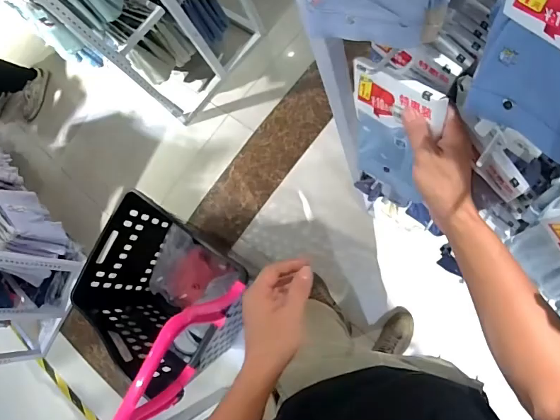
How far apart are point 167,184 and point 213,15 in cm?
71.6

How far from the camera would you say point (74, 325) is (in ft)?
6.022

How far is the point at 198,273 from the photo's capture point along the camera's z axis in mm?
1488

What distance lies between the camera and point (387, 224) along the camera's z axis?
1512 millimetres

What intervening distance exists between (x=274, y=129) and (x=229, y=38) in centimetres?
47.8

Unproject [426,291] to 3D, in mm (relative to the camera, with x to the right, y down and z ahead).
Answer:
(527, 287, 1481)

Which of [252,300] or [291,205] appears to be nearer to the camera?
[252,300]

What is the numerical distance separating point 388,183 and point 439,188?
0.173m

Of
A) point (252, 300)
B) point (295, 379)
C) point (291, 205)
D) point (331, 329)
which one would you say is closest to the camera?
point (252, 300)

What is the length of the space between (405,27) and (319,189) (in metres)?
1.243

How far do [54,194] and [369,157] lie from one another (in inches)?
69.45

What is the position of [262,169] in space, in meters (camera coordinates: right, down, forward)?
(-0.067, -0.159, 1.694)

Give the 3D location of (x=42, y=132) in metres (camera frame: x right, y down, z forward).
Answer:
(-1.295, -0.458, 2.095)

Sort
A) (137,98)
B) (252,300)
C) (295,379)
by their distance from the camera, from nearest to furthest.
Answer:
(252,300)
(295,379)
(137,98)

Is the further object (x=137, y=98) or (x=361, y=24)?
(x=137, y=98)

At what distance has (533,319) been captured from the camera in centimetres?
35.3

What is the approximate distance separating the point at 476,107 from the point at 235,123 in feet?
4.920

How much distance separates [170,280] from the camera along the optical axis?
1.484m

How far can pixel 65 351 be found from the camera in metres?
1.861

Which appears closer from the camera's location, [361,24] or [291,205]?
[361,24]

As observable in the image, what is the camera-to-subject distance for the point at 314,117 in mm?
1675

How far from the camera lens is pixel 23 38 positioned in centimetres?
255.6

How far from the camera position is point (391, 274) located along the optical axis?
1504mm
